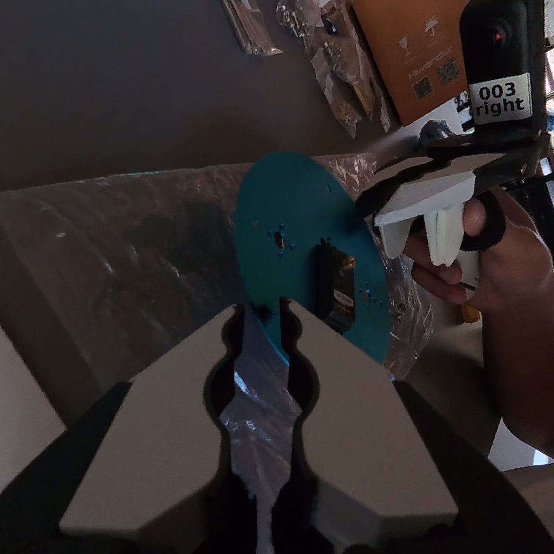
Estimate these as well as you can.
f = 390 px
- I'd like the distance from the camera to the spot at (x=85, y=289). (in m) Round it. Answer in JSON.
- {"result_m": 0.13}
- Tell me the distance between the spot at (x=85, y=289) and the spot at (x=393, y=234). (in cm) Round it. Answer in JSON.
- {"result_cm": 21}
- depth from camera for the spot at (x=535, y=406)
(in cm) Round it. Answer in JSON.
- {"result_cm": 42}
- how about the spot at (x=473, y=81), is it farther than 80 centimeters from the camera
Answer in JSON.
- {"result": false}
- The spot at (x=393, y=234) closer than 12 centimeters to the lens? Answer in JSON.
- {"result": false}
